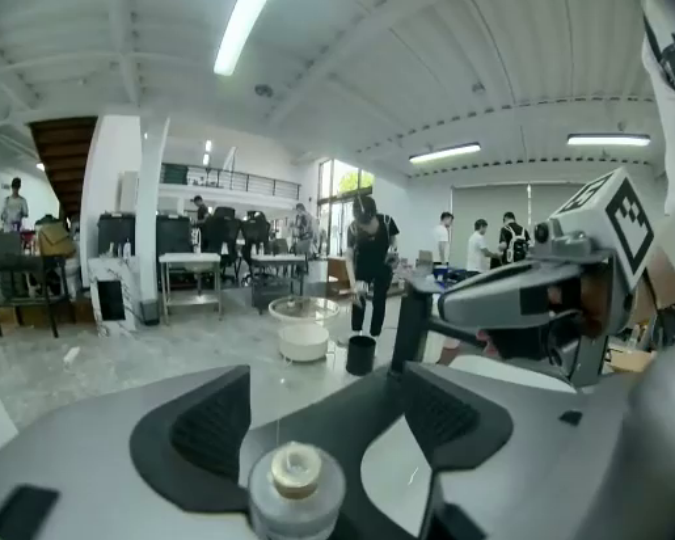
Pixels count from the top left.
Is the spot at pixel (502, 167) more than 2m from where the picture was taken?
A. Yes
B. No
A.
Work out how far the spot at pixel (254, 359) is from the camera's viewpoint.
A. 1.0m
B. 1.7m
B.
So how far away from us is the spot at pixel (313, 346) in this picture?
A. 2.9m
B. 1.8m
B.
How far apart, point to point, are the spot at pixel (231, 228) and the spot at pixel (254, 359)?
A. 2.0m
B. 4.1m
A.
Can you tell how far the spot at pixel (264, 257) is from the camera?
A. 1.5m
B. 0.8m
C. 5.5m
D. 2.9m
D.
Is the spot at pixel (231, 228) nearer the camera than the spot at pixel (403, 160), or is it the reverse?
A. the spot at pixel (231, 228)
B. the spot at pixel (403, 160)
A.
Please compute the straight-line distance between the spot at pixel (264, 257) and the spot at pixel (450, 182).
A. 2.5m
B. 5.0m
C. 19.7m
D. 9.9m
B.
